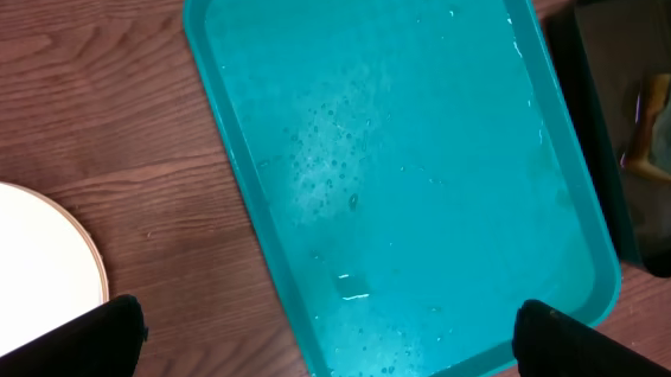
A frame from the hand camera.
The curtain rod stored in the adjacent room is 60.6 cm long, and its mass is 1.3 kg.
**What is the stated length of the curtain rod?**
60.6 cm.

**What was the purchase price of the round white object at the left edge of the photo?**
The purchase price cannot be determined from the photo.

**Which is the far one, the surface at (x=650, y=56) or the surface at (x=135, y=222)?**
The surface at (x=650, y=56).

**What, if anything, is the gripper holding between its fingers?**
Nothing.

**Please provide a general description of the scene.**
A teal tray with raised edges and scattered droplets on its surface lies on a brown wood-grain surface. Part of a round white object is visible on the left, and a dark container with a yellowish item inside is partly visible on the right. Two black gripper fingers appear at the lower edge of the view.

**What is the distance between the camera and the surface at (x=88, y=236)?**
28.8 cm.

